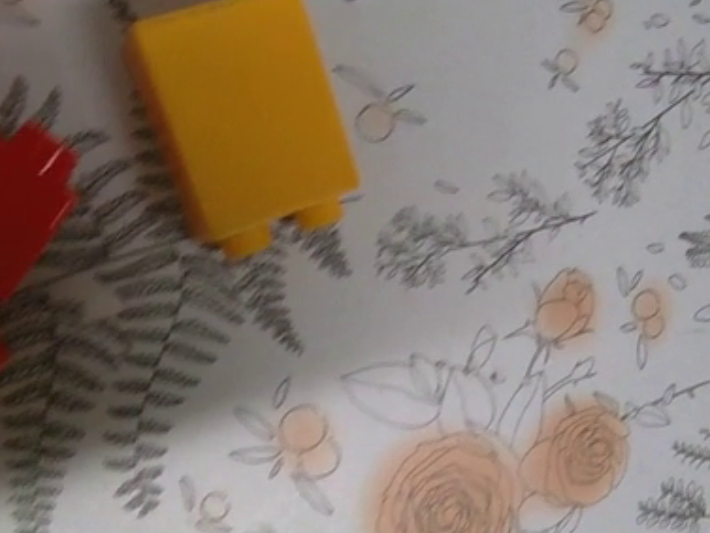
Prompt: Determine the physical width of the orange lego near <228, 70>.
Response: 3.2 cm, roughly.

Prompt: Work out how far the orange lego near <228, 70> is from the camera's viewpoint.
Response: Roughly 12.8 cm from the viewpoint.

